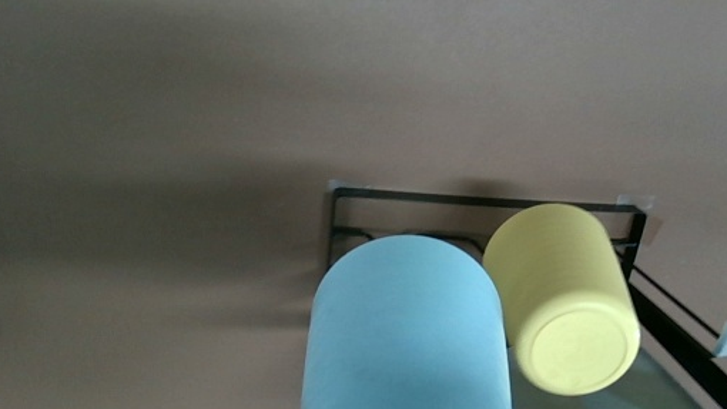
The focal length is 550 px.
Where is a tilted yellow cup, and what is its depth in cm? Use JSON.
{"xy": [563, 297], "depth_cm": 23.8}
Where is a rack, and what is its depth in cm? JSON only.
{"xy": [409, 195], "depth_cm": 36.8}
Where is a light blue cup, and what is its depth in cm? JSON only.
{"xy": [401, 384], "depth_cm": 14.3}
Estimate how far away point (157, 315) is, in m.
0.36
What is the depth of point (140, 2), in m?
0.29
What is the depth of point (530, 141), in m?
0.38
